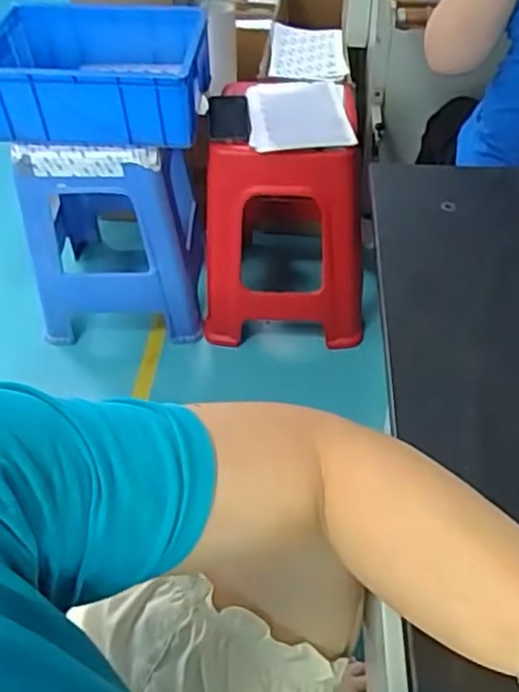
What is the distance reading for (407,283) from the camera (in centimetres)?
53.9

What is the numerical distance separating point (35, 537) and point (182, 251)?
1.219 metres

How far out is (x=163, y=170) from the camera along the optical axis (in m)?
1.330

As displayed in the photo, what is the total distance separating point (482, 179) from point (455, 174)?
0.087 feet

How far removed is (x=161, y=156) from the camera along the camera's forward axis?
1286 mm

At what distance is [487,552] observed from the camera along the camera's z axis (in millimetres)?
330

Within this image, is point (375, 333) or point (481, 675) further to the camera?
point (375, 333)

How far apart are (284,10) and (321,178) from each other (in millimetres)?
1062

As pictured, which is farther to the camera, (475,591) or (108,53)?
(108,53)

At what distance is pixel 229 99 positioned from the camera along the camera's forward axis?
4.305 ft

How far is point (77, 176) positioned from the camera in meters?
1.282

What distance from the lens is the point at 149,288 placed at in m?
1.462

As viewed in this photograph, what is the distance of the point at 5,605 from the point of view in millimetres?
279

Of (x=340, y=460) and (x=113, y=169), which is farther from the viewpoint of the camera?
(x=113, y=169)

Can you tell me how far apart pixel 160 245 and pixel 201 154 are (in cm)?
27.1

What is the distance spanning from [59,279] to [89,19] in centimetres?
51.4

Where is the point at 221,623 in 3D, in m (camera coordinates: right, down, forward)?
(-0.026, 0.192, 0.471)

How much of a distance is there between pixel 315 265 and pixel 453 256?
1.157 metres

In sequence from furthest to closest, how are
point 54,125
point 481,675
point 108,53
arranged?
point 108,53 → point 54,125 → point 481,675

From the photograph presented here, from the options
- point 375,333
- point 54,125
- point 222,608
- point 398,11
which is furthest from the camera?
point 375,333

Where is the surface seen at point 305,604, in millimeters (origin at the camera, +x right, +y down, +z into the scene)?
(32, 181, 473)

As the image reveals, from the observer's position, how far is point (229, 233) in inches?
53.22

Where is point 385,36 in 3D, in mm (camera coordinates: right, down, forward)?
(245, -600, 1311)
